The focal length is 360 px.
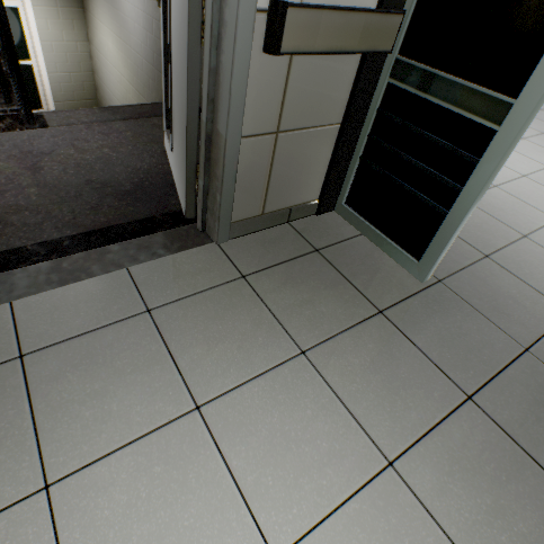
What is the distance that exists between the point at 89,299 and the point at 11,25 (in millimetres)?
6535

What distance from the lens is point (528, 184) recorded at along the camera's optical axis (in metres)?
3.25

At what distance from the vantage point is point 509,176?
3.31 metres

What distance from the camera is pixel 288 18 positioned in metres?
1.33

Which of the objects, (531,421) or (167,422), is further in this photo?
(531,421)

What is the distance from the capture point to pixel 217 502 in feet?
3.79

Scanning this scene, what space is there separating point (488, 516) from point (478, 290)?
1166 millimetres

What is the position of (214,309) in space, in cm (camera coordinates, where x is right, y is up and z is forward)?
(-27, -17, 168)

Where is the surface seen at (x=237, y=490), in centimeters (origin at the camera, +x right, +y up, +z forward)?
(-12, -69, 119)

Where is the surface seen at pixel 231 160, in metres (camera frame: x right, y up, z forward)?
(-0.20, 0.53, 1.65)

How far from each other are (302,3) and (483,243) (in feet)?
6.20

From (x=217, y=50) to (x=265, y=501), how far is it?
1645 millimetres

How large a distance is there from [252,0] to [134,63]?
13.3ft

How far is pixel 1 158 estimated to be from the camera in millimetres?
2226

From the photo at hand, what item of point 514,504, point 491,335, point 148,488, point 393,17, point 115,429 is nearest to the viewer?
point 148,488

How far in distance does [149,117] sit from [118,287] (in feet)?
6.54

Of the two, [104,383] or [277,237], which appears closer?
[104,383]

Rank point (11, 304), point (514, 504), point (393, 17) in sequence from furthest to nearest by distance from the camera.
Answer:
1. point (393, 17)
2. point (11, 304)
3. point (514, 504)

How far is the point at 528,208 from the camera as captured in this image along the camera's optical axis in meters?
2.91

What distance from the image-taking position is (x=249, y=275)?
1.87 meters

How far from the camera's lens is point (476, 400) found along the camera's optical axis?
1591 mm

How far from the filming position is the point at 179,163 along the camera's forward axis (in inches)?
80.8

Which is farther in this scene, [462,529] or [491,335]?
[491,335]
